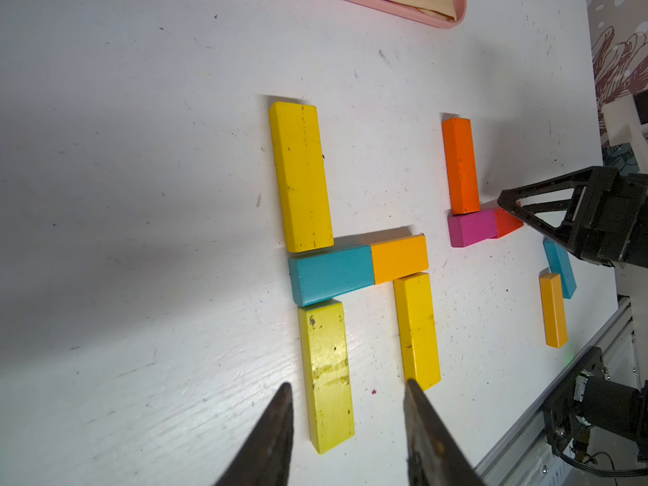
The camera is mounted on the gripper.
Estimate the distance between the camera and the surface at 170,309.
0.157 m.

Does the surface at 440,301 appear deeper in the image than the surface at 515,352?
No.

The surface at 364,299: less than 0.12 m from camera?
No.

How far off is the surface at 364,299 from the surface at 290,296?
0.063 m.

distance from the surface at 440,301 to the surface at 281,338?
0.159 m.

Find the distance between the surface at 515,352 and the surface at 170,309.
0.371 m.

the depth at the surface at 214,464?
0.166 m.

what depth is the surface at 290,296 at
0.189 m.

